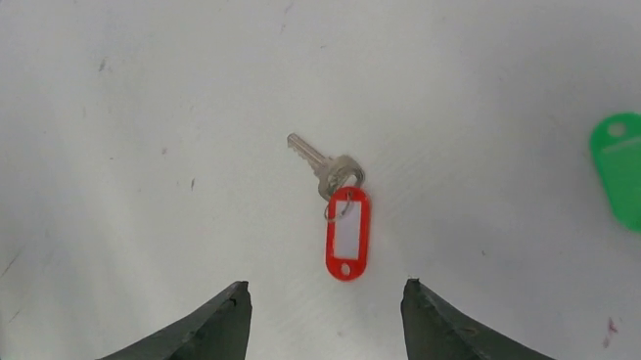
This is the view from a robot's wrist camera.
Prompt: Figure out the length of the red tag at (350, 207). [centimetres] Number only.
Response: 4.8

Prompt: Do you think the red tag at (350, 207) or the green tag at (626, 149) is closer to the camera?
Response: green tag

